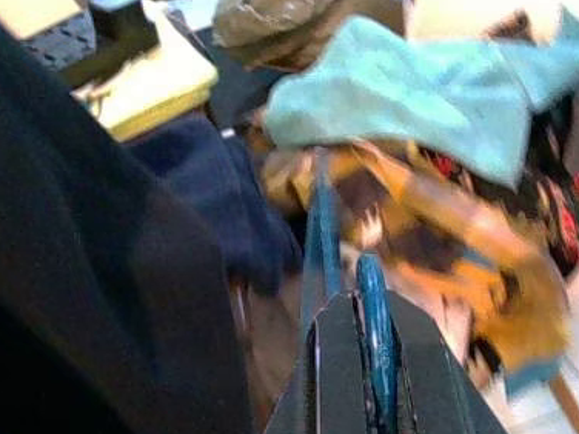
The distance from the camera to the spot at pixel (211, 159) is 39 cm.
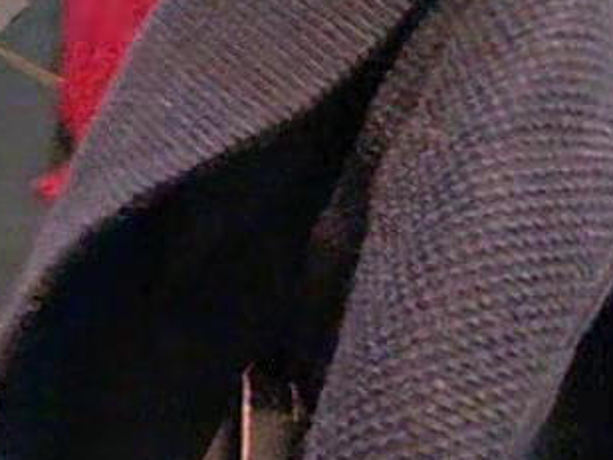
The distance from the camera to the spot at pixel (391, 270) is 6 cm.
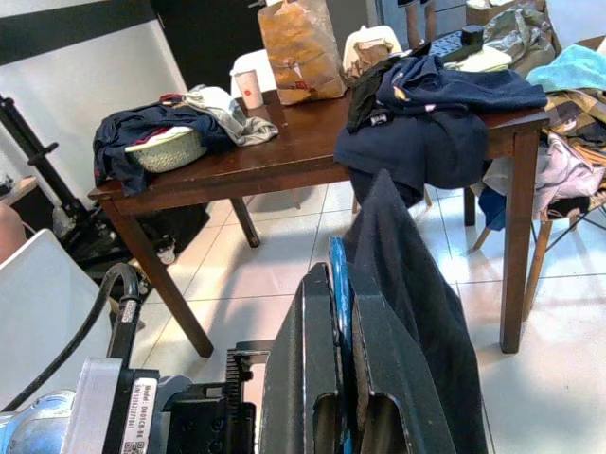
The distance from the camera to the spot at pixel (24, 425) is 15 cm.
